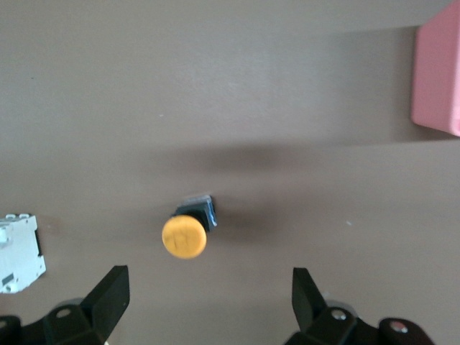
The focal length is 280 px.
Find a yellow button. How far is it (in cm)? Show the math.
Location: (184, 233)
Edge pixels: (162, 236), (205, 236)
Span in pixels = 205 - 162 = 43 px
Real span: about 3.9 cm
Distance = focal length * real span / span in pixels = 280 * 3.9 / 43 = 25.4 cm
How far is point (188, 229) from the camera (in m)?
0.24
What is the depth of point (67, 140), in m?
0.31
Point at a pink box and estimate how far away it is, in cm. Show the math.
Location: (436, 72)
Edge pixels: (435, 16), (435, 129)
Span in pixels = 129 - 16 = 113 px
Real span: about 9.7 cm
Distance = focal length * real span / span in pixels = 280 * 9.7 / 113 = 24.0 cm
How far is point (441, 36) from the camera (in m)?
0.23
